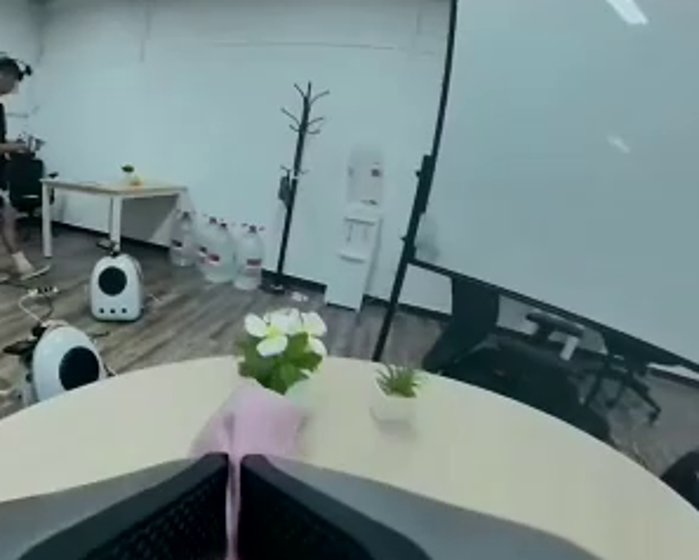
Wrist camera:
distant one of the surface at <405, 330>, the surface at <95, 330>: surface at <405, 330>
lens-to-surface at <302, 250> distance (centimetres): 302
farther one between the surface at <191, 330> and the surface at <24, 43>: surface at <24, 43>
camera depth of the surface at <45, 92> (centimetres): 300
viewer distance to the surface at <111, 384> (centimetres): 38
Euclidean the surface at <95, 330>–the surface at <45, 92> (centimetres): 366
